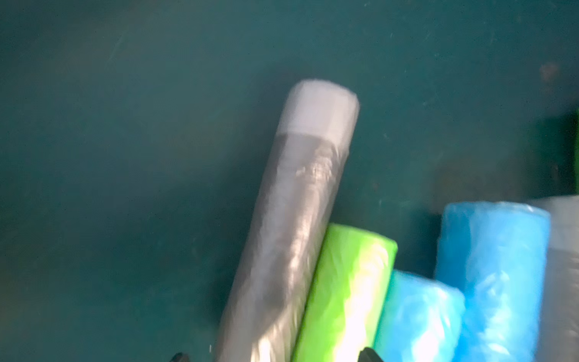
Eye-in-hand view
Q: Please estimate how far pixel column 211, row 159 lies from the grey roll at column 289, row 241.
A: 0.079 meters.
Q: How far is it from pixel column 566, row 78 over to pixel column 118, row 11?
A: 0.316 meters.
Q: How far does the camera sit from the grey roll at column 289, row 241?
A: 0.129 meters.
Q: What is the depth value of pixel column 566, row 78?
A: 0.206 meters.
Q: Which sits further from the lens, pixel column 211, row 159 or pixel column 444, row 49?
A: Pixel column 444, row 49.
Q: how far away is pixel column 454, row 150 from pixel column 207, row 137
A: 0.171 meters.
